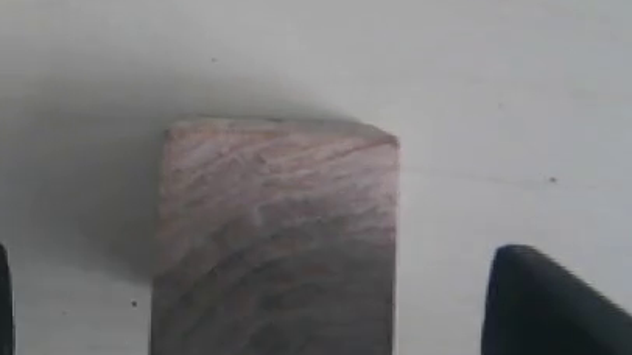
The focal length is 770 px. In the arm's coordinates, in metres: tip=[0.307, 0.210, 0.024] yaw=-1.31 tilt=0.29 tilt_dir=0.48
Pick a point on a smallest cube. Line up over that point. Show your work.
Smallest cube: pixel (276, 248)
Spot straight below the gripper: (256, 303)
Offset right in the image ≈ 0.003 m
Offset up in the image ≈ 0.010 m
Image right, in the arm's axes = (cos(yaw), sin(yaw)) = (cos(-1.31), sin(-1.31)) = (0.258, -0.966)
Image up, in the arm's axes = (-sin(yaw), cos(yaw)) = (0.966, 0.258)
Move = offset right × image right + offset up × image up = 0.003 × (0.258, -0.966) + 0.010 × (0.966, 0.258) = (0.010, 0.000) m
Goal = tip + move = (0.307, 0.210) + (0.010, 0.000) = (0.317, 0.210) m
Length of the move = √(0.010² + 0.000²) = 0.010 m
Lined up to begin with (within 0.02 m)? 0.010 < 0.02, so yes
